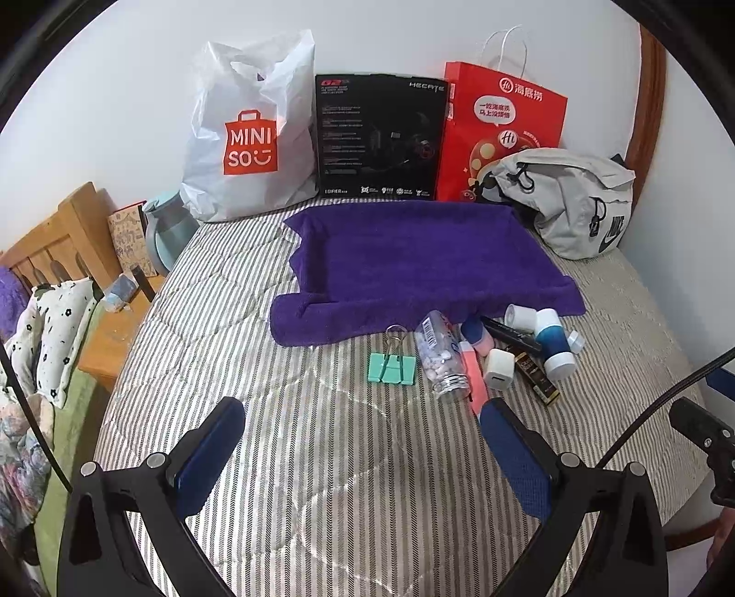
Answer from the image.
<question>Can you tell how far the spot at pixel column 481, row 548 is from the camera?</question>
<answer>15.1 cm</answer>
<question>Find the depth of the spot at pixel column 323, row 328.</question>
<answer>26.7 cm</answer>
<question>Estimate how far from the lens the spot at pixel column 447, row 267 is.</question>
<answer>35.5 cm</answer>
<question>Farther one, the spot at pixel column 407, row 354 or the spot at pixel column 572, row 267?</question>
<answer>the spot at pixel column 572, row 267</answer>
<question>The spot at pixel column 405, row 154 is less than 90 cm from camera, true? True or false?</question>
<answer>true</answer>
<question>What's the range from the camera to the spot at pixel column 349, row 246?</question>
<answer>38.0 cm</answer>
